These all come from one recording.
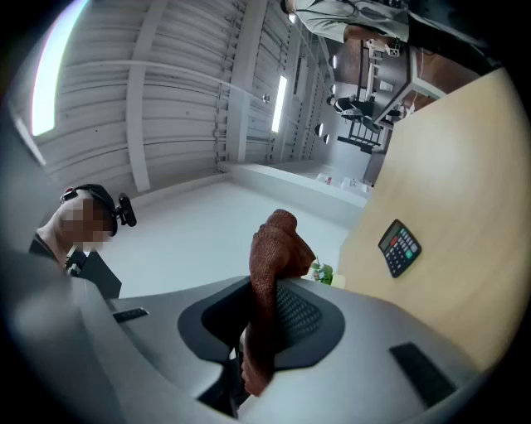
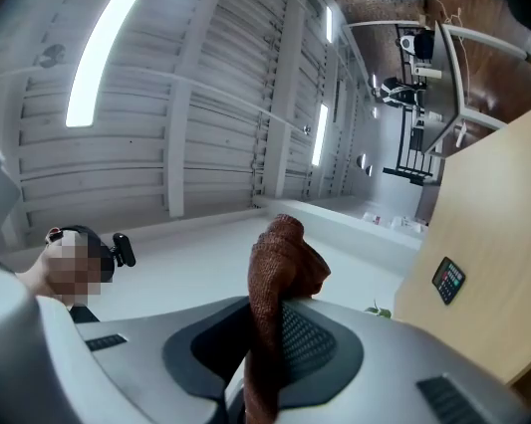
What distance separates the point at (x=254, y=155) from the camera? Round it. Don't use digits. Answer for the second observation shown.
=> ninety-five inches
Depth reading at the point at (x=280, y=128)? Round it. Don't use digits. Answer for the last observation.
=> eighty-nine inches
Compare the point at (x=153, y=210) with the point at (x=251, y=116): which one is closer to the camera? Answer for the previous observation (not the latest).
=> the point at (x=153, y=210)
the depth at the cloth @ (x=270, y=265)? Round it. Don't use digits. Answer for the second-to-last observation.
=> four inches
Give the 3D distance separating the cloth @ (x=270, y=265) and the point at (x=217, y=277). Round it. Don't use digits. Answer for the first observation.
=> twenty-seven inches
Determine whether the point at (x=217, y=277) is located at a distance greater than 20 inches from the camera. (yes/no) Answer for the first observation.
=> yes
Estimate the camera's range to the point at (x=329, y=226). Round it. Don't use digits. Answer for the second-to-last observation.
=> fifty inches
